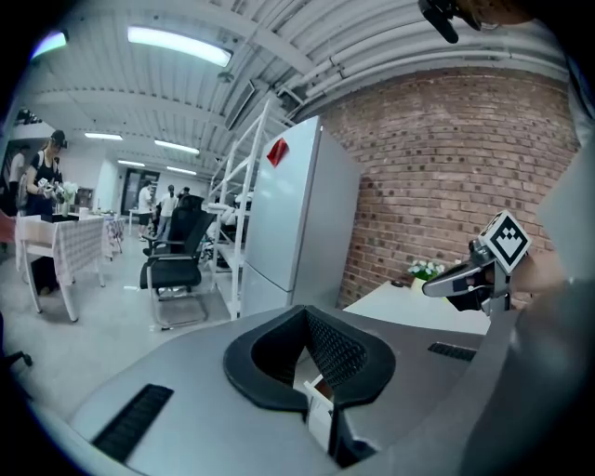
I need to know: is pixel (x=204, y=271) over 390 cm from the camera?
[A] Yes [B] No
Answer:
[B] No
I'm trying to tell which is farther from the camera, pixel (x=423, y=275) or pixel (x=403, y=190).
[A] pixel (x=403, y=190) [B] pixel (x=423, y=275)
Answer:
[A] pixel (x=403, y=190)
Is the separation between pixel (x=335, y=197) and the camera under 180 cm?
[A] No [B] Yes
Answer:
[B] Yes
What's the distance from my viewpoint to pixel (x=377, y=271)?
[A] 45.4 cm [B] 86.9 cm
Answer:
[B] 86.9 cm
